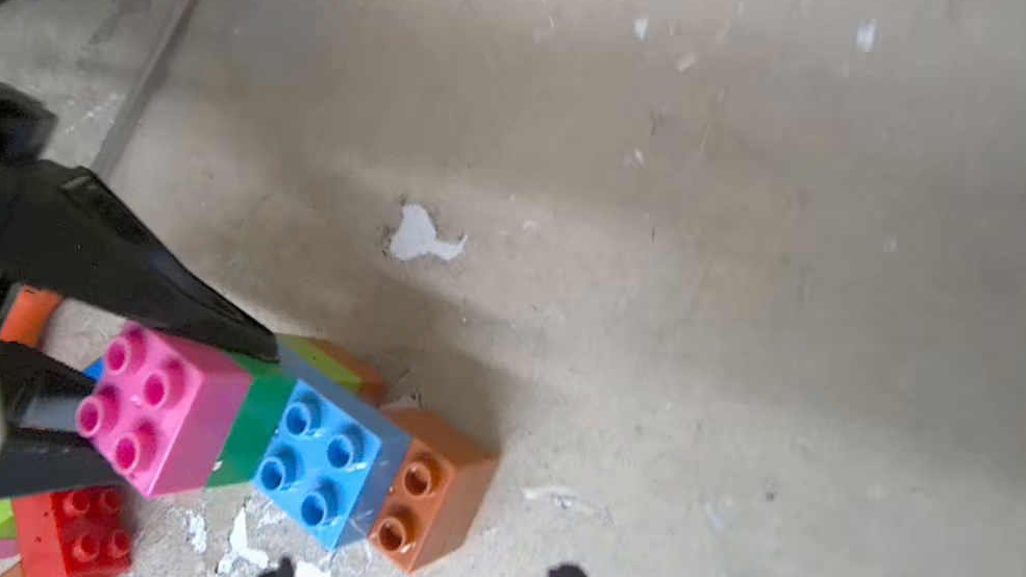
Between the lego seen at 72,525 and the pink brick seen at 155,416, the one closer to the camera is the pink brick.
Width-wise, the pink brick seen at 155,416 comes in at 36 mm.
